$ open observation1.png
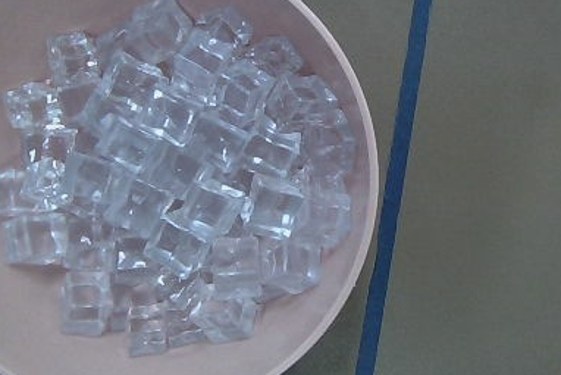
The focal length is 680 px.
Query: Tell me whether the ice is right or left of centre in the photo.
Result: Left.
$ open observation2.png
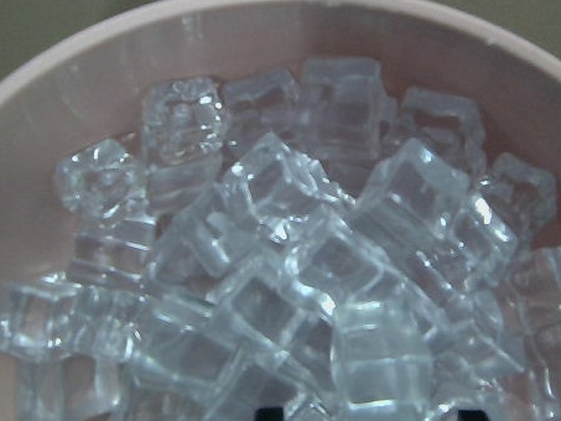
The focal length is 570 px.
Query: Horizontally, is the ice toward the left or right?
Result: Left.
